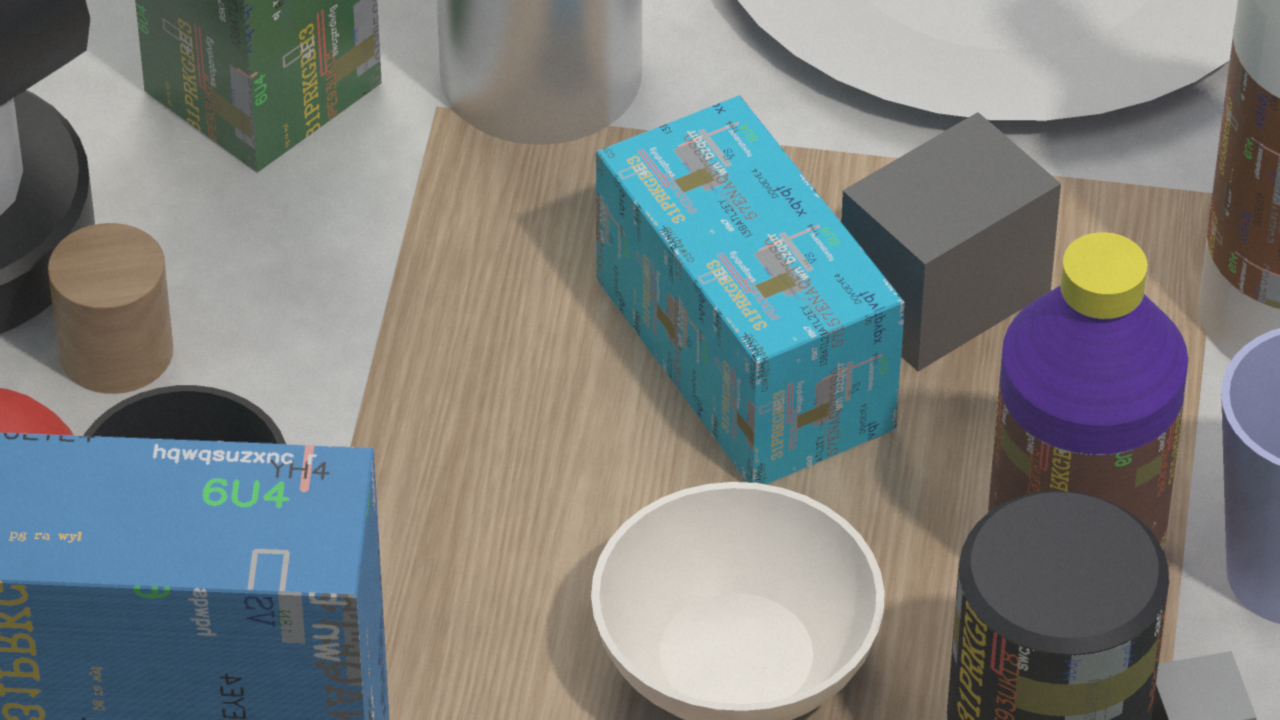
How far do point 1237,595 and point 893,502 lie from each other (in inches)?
5.38

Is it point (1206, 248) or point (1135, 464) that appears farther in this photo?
point (1206, 248)

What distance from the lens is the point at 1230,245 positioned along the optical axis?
189.8 cm

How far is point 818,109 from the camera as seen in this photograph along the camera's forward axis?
6.657ft

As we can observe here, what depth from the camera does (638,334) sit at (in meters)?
1.94

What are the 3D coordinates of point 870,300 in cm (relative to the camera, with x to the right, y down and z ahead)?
(8.7, -2.2, 185.6)

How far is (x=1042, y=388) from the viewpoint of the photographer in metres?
1.77

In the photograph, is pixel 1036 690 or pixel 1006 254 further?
pixel 1006 254

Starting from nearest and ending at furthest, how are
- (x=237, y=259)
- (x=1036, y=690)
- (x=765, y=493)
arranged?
(x=1036, y=690), (x=765, y=493), (x=237, y=259)

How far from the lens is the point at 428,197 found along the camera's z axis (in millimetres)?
1995

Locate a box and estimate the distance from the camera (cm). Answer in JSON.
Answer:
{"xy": [748, 291], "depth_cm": 185.9}

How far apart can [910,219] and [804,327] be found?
0.08m

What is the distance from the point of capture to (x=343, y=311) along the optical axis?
1954 mm

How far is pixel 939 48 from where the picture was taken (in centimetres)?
204.4

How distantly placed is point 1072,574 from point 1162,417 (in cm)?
8.4

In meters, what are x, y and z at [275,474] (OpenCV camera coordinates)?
(-0.120, 0.038, 1.622)

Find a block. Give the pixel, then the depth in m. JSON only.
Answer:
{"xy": [957, 234], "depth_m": 1.896}

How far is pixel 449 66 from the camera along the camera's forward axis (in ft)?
6.60

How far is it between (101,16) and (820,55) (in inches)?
11.95
